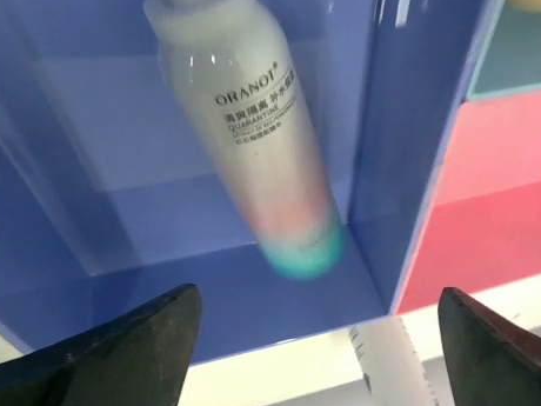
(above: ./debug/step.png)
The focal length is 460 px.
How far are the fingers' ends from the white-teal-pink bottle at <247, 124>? 0.062 m
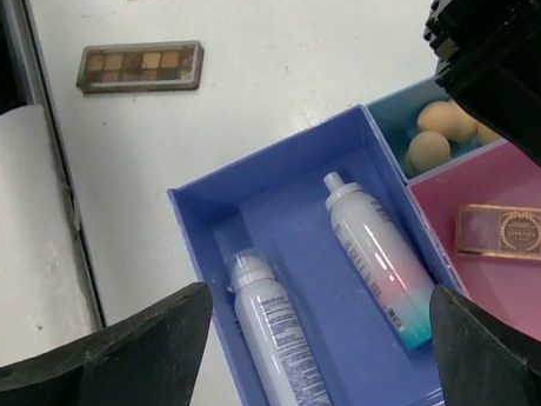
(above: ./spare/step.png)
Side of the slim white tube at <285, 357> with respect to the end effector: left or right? left
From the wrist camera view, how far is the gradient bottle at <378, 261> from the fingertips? 0.206 m
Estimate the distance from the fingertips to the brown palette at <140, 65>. 0.432 m
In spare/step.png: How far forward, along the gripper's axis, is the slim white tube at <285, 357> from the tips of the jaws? 0.070 m
